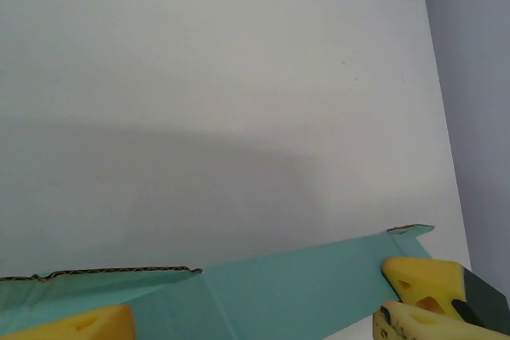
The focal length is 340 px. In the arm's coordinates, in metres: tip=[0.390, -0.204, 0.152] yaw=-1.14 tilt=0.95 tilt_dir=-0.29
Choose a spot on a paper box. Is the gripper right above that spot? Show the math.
Paper box: at (226, 332)
Spot straight below the gripper: (182, 307)
Gap right in the picture ≈ 0.016 m
Gap up in the picture ≈ -0.011 m
Picture right, in the arm's axes = (cos(yaw), sin(yaw)) = (cos(-1.14), sin(-1.14)) = (0.418, -0.909)
Picture up, in the arm's axes = (-sin(yaw), cos(yaw)) = (0.909, 0.418)
Move = gap right · picture right + gap up · picture up = 0.016 · (0.418, -0.909) + (-0.011) · (0.909, 0.418) = (-0.003, -0.019) m
Target = tip + move = (0.390, -0.204) + (-0.003, -0.019) = (0.387, -0.223) m
Length of the move = √((-0.003)² + (-0.019)²) = 0.019 m
Lined up (within 0.02 m)? 0.019 < 0.02, so yes
